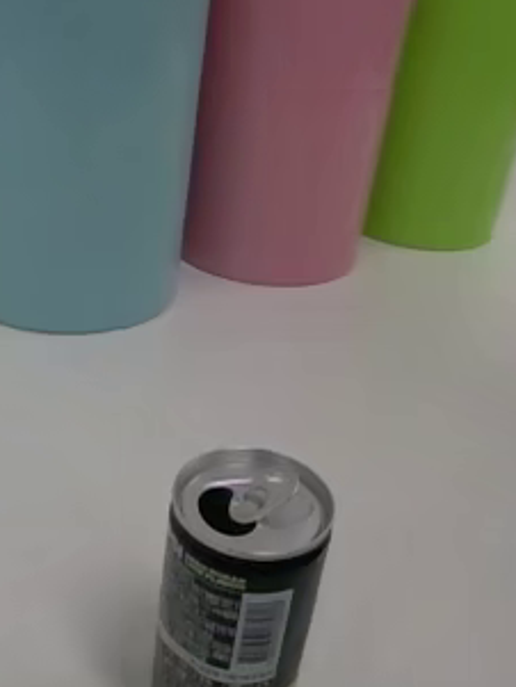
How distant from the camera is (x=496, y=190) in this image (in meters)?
0.748

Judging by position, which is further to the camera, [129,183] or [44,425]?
[129,183]

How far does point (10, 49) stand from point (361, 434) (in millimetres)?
282

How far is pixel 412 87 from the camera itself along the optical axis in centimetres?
68.7

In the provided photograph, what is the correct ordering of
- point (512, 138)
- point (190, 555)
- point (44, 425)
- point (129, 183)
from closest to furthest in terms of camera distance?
point (190, 555)
point (44, 425)
point (129, 183)
point (512, 138)

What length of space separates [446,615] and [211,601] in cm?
15.6

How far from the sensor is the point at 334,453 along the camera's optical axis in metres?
0.489

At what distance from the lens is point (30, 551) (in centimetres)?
39.6

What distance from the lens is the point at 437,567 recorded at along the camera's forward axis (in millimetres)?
416

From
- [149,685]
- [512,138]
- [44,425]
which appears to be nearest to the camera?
[149,685]

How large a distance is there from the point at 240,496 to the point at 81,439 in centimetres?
20.4

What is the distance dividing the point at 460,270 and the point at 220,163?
0.222m

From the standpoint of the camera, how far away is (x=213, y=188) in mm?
632

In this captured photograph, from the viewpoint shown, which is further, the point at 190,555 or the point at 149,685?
the point at 149,685

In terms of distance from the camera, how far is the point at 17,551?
0.395m

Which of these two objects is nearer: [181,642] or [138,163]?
[181,642]

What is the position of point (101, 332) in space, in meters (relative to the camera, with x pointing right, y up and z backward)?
(-0.100, 0.007, -0.572)

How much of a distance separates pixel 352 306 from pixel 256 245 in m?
0.081

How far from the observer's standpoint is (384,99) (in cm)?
62.9

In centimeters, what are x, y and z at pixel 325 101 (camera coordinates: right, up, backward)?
(4.4, 15.8, -59.6)

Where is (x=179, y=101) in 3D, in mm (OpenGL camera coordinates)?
(-46, 140, -527)

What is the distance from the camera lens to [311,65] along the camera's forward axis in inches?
22.83

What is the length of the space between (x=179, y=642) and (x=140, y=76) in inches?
12.72
